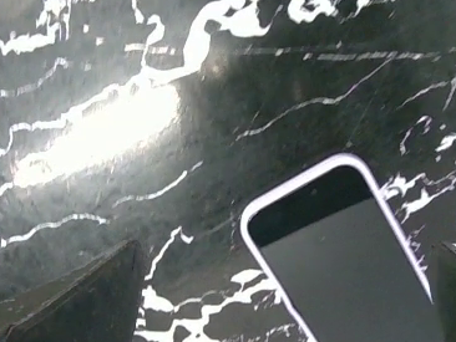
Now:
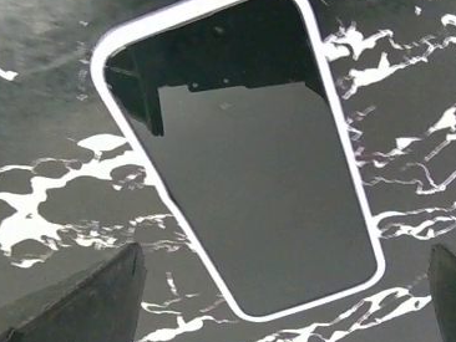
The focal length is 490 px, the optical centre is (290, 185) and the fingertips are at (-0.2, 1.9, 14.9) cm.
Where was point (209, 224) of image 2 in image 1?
[322, 325]
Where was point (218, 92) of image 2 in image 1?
[315, 226]
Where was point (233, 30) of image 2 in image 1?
[322, 190]
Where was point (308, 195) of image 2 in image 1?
[389, 293]
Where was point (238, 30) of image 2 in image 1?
[325, 189]
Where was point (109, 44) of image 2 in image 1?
[248, 211]
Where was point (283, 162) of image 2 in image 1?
[366, 270]
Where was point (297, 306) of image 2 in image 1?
out of view
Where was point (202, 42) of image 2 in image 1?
[304, 200]
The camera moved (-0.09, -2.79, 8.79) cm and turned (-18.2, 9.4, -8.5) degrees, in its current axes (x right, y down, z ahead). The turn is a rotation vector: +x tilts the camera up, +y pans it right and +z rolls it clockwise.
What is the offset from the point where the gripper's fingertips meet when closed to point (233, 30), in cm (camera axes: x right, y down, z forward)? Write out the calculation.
In image 1: (322, 190)
Lens distortion: small
Without the rotation = (322, 190) rotated by (18.2, -9.4, 8.5) degrees = (252, 28)
Parallax in x = 252 - 233 = 19 px
Pixels from centre = 252 - 290 = -38 px
Depth = (focal length · move right - pixels from centre · move ahead) / parallax = (490 · (-0.09) - (-38) · 8.79) / 19 = (-44.1 - (-334.02)) / 19 = 289.92 / 19 = 15.3 cm
Right of the camera = (x - centre x) · depth / focal length = (233 - 290) · 15.3 / 490 = -1.8 cm
Down from the camera = (y - centre y) · depth / focal length = (30 - 185) · 15.3 / 490 = -4.8 cm
From the fingertips = (right, down, depth) - fingertips = (-1.8, -4.8, 15.3) - (-0.2, 1.9, 14.9) = (-1.6, -6.7, 0.4) cm
Would closing now pinch that exact spot? no
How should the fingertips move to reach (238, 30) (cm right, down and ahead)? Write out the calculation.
In image 1: (325, 189)
Lens distortion: small
Without the rotation = (325, 189) rotated by (18.2, -9.4, 8.5) degrees = (255, 28)
Parallax in x = 255 - 238 = 17 px
Pixels from centre = 255 - 290 = -35 px
Depth = (focal length · move right - pixels from centre · move ahead) / parallax = (490 · (-0.09) - (-35) · 8.79) / 17 = (-44.1 - (-307.65)) / 17 = 263.55 / 17 = 15.5 cm
Right of the camera = (x - centre x) · depth / focal length = (238 - 290) · 15.5 / 490 = -1.6 cm
Down from the camera = (y - centre y) · depth / focal length = (30 - 185) · 15.5 / 490 = -4.9 cm
From the fingertips = (right, down, depth) - fingertips = (-1.6, -4.9, 15.5) - (-0.2, 1.9, 14.9) = (-1.4, -6.8, 0.6) cm
Would closing now pinch that exact spot? no
